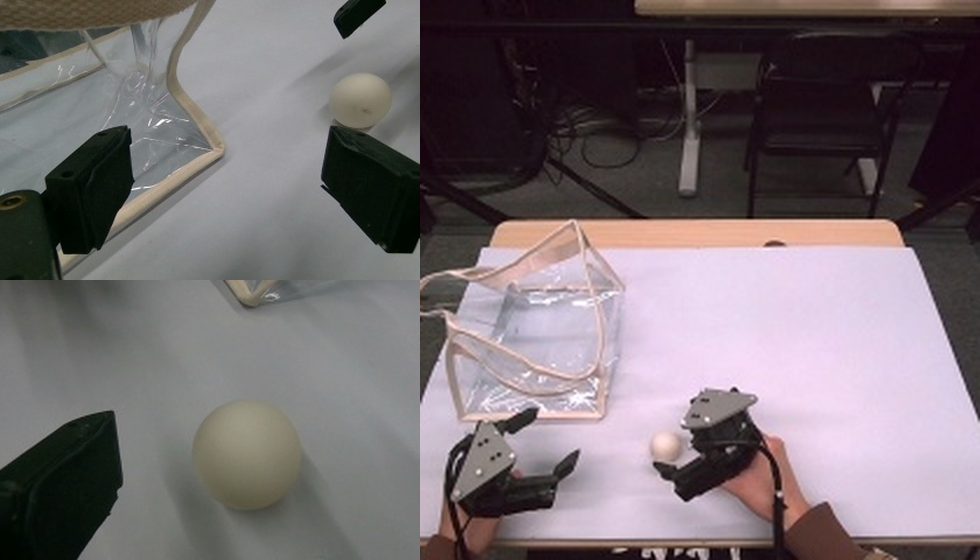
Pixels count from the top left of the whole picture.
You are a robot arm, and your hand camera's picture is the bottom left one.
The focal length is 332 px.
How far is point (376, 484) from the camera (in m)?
0.14
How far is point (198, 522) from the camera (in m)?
0.13
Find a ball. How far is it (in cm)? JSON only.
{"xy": [247, 454], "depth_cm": 10.7}
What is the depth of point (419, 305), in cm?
20.6
